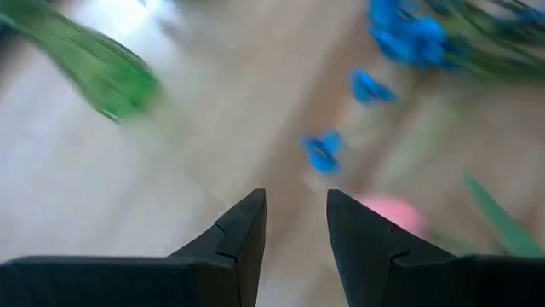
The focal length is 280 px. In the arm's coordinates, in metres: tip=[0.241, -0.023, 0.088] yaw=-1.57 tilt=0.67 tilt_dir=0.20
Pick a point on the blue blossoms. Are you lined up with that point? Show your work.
Blue blossoms: at (408, 38)
Where the gripper would land, going straight down: (309, 223)
Gap right in the image ~ 0.079 m
Gap up in the image ~ 0.130 m
Image right, in the arm's axes = (cos(yaw), sin(yaw)) = (cos(-1.57), sin(-1.57)) = (0.001, -1.000)
Image up, in the arm's axes = (-sin(yaw), cos(yaw)) = (1.000, 0.001)
Move = gap right * image right + gap up * image up = 0.079 * (0.001, -1.000) + 0.130 * (1.000, 0.001) = (0.130, -0.079) m
Goal = tip + move = (0.241, -0.023) + (0.130, -0.079) = (0.371, -0.102) m
Length of the move = sqrt(0.130**2 + (-0.079)**2) = 0.152 m
Lined up (within 0.02 m)? 0.152 >= 0.02, so no
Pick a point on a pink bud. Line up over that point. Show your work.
Pink bud: at (401, 213)
Where the gripper would land, going straight down: (309, 223)
Gap right in the image ~ 0.065 m
Gap up in the image ~ 0.006 m
Image right, in the arm's axes = (cos(yaw), sin(yaw)) = (cos(-1.57), sin(-1.57)) = (0.001, -1.000)
Image up, in the arm's axes = (-sin(yaw), cos(yaw)) = (1.000, 0.001)
Move = gap right * image right + gap up * image up = 0.065 * (0.001, -1.000) + 0.006 * (1.000, 0.001) = (0.006, -0.065) m
Goal = tip + move = (0.241, -0.023) + (0.006, -0.065) = (0.247, -0.088) m
Length of the move = sqrt(0.006**2 + (-0.065)**2) = 0.065 m
Already lined up (within 0.02 m)? 0.065 >= 0.02, so no
